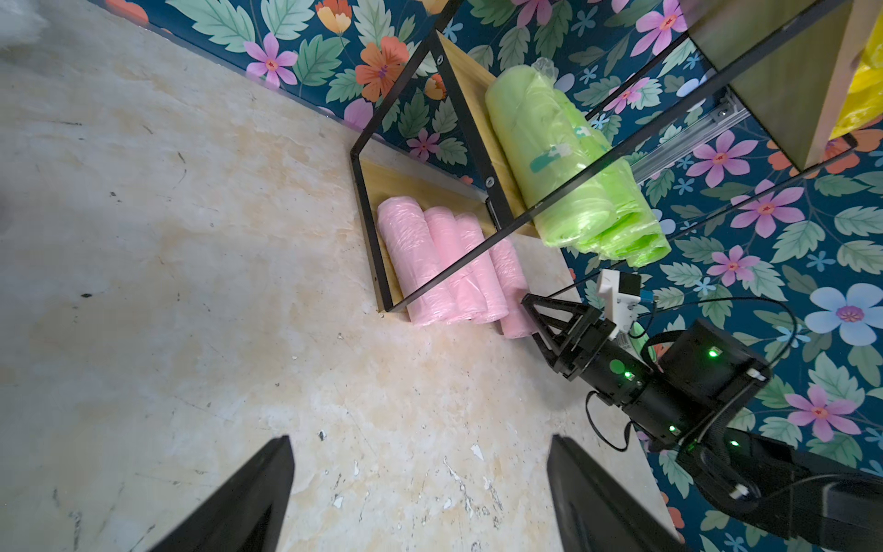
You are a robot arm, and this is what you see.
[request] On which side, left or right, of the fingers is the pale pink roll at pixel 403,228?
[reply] left
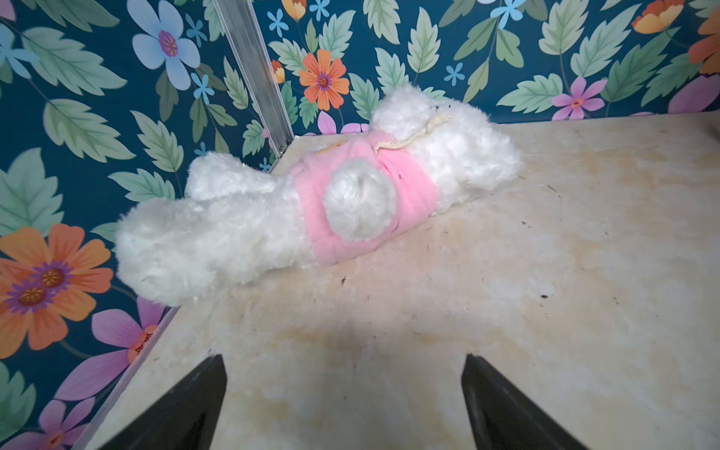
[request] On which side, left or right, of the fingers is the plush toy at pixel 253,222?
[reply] left
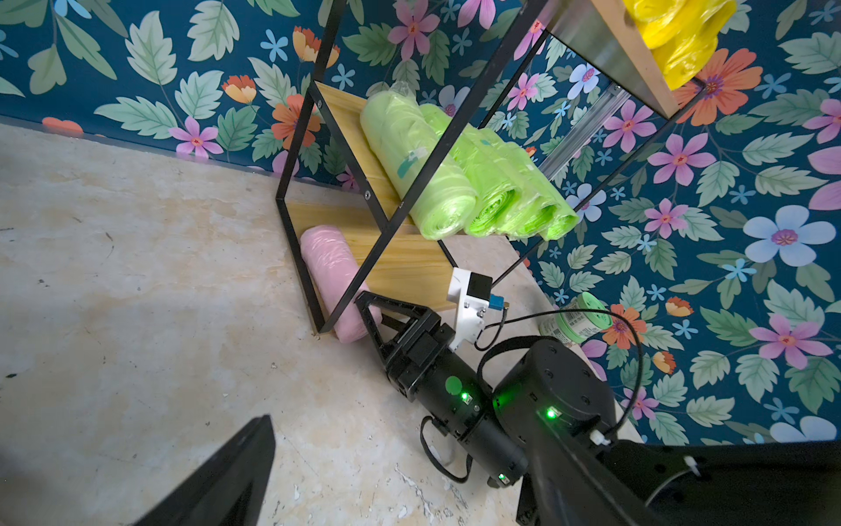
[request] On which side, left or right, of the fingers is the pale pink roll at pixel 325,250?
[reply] left
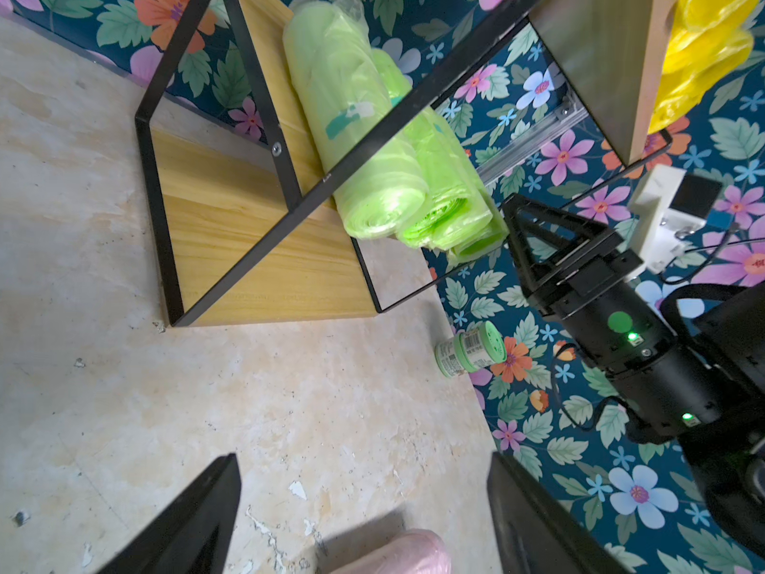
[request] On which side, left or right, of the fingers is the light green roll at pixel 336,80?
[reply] left
